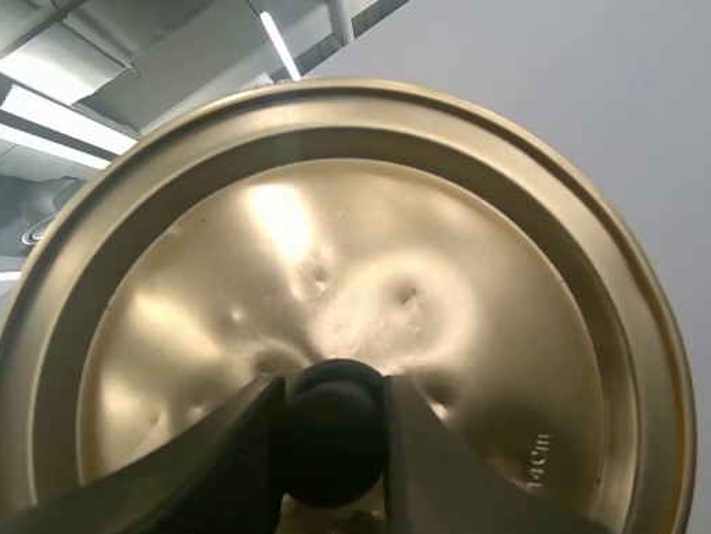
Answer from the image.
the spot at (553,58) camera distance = 34 centimeters
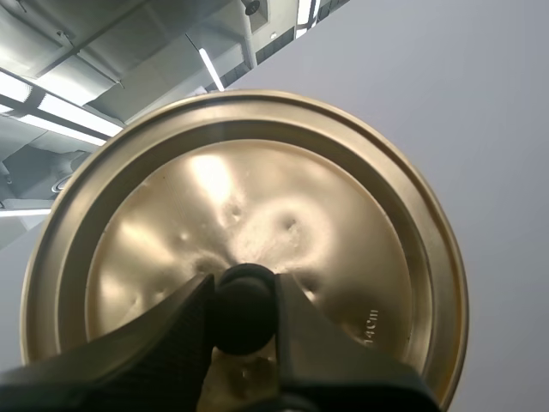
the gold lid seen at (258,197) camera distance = 14 centimeters
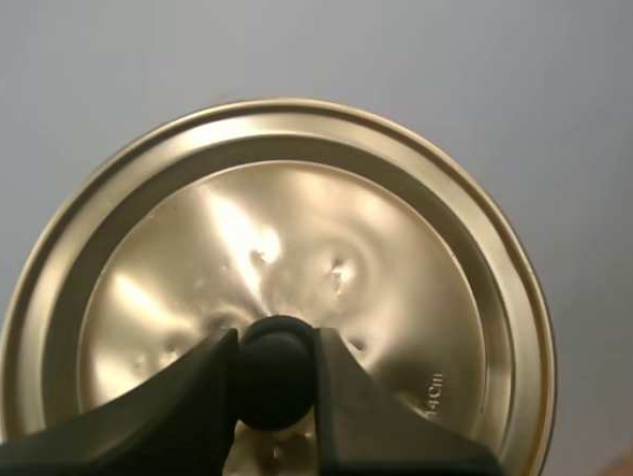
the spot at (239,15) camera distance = 25 centimeters
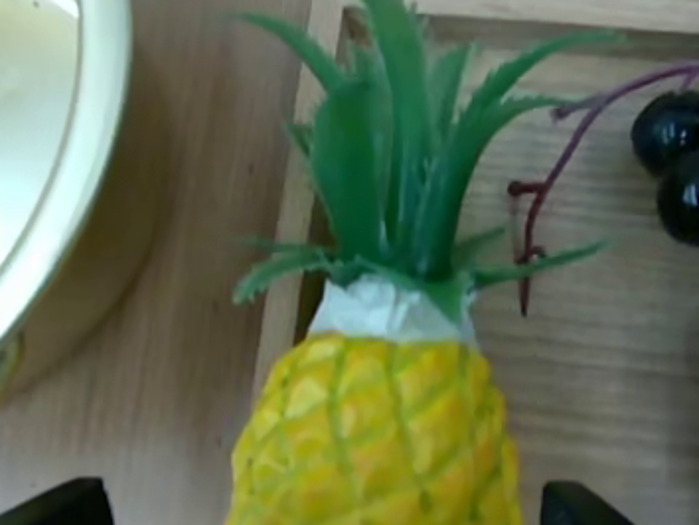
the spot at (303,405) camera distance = 14 centimeters
